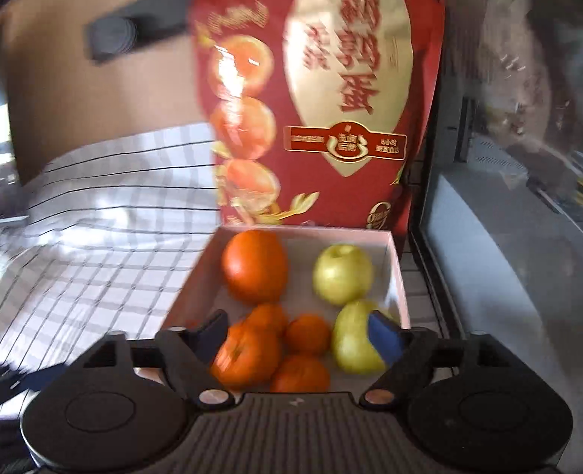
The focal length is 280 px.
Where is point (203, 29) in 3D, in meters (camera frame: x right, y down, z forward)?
(-0.101, -0.237, 0.244)

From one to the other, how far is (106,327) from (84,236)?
0.682ft

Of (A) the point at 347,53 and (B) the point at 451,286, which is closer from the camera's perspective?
(A) the point at 347,53

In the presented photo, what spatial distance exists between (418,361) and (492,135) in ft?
0.951

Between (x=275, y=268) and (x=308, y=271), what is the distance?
0.213 feet

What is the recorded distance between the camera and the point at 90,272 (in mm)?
363

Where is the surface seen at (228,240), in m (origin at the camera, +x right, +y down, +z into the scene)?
(-0.072, 0.003, 0.317)

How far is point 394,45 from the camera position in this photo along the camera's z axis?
20.3cm

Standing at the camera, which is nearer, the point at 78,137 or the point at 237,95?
the point at 237,95

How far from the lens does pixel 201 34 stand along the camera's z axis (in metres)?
0.247

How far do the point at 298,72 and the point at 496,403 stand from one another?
0.275 meters

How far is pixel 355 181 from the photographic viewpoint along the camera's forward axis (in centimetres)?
27.6

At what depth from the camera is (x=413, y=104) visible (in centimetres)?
22.9

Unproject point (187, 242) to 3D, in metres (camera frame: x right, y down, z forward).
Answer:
(-0.159, 0.008, 0.410)

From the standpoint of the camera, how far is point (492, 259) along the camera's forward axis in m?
0.178

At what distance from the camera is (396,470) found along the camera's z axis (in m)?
0.033

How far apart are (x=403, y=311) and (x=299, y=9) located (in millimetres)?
292

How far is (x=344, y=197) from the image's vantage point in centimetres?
28.7

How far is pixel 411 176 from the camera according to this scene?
30.6 cm

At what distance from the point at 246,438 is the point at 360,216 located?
0.272 m

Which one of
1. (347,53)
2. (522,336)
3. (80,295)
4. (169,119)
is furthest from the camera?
(169,119)

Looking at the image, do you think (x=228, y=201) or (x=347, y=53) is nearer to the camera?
(x=347, y=53)

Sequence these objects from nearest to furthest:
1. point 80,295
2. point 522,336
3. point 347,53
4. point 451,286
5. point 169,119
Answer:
point 522,336 < point 347,53 < point 451,286 < point 80,295 < point 169,119
